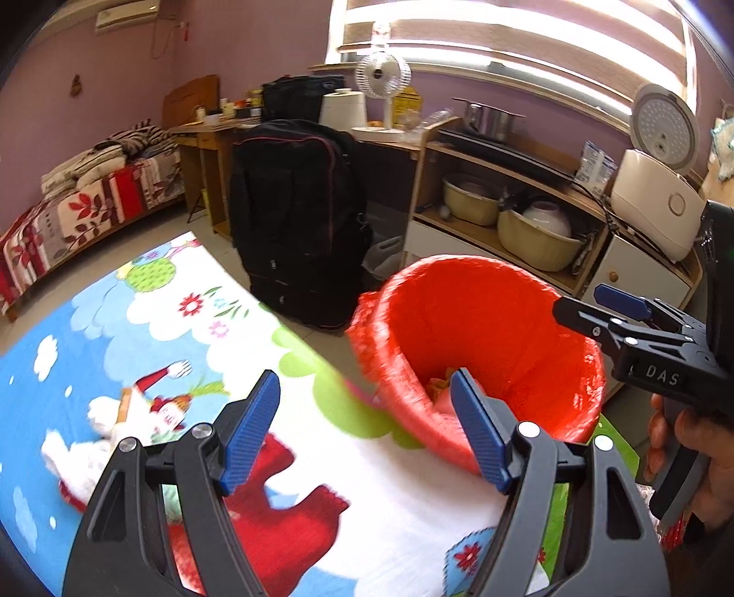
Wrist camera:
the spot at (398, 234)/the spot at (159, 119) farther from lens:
the spot at (159, 119)
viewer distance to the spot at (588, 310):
13cm
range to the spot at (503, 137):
61cm
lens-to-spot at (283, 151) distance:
69cm
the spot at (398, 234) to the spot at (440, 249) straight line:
43cm
